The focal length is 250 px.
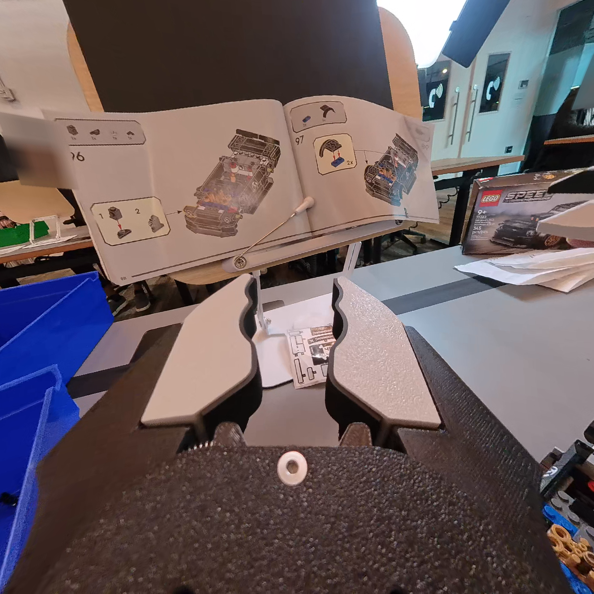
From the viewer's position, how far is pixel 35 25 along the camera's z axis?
2.85 meters

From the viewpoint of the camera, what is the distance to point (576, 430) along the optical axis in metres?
0.21

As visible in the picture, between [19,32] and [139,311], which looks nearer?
[139,311]

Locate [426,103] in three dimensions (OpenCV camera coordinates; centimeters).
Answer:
(189.0, -283.1, 364.6)

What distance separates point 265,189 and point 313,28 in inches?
6.74

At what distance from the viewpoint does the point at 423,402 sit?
0.07m

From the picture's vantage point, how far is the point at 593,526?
0.15m

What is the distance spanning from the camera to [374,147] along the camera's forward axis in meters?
0.25

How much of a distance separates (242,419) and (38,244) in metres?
2.03

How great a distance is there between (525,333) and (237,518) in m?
0.41

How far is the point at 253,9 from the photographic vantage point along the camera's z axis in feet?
0.74

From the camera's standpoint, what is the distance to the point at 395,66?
28.2 centimetres

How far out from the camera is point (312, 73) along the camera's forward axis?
0.25 meters

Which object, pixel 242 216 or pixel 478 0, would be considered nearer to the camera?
pixel 242 216

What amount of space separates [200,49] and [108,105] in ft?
0.30

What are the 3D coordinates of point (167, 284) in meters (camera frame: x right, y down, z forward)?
(-1.294, -0.125, 2.492)

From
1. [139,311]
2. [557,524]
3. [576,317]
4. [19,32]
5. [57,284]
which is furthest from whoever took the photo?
[19,32]
